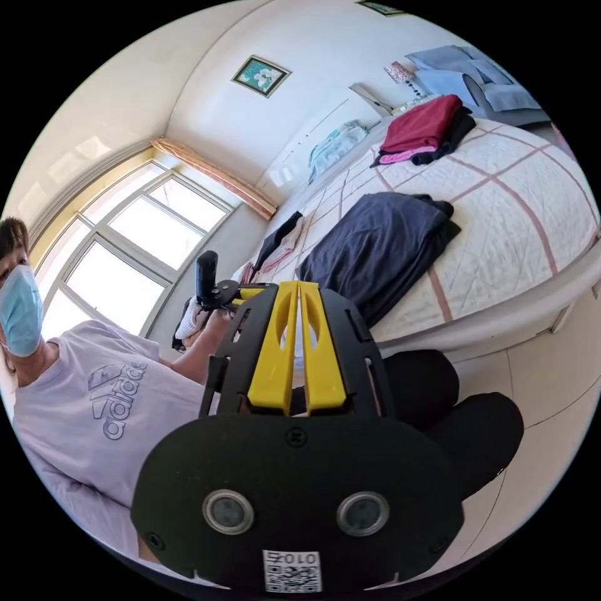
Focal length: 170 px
| true distance the point at x=346, y=399 to the point at x=287, y=242 (centimetres) | 75 |
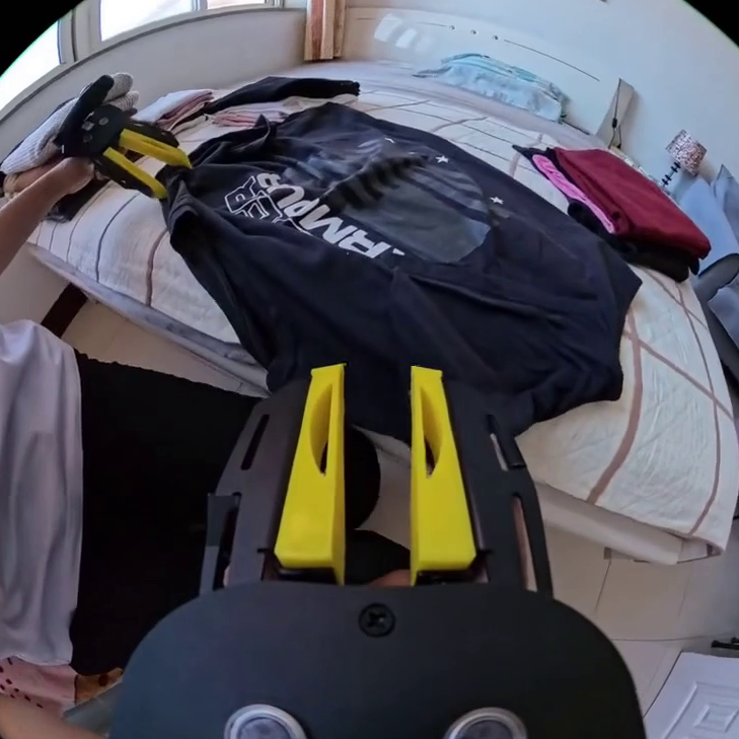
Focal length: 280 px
| true distance the point at x=265, y=164 to the point at x=599, y=557 (centimetres) | 133 |
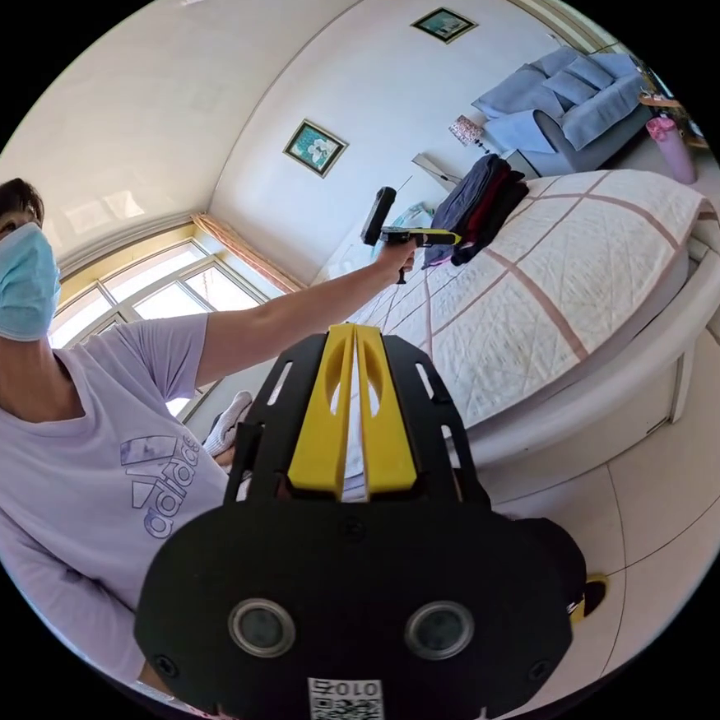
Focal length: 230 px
| true distance the point at x=541, y=336 to the point at x=201, y=396 (centimetres) | 206 |
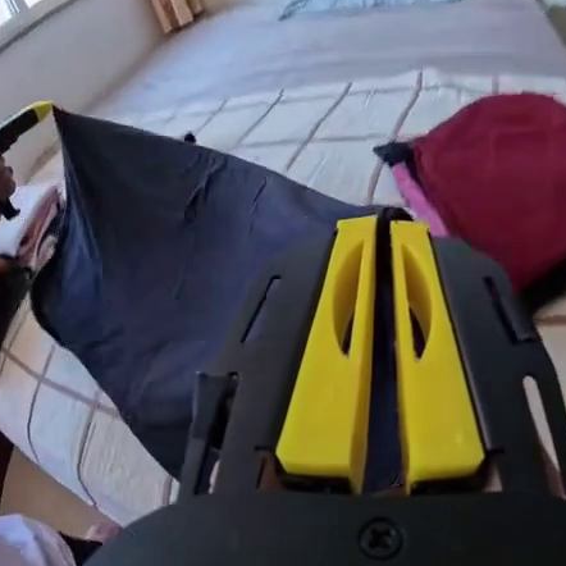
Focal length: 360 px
| true distance the point at x=441, y=190 to the point at x=437, y=62 (centimetres) | 59 |
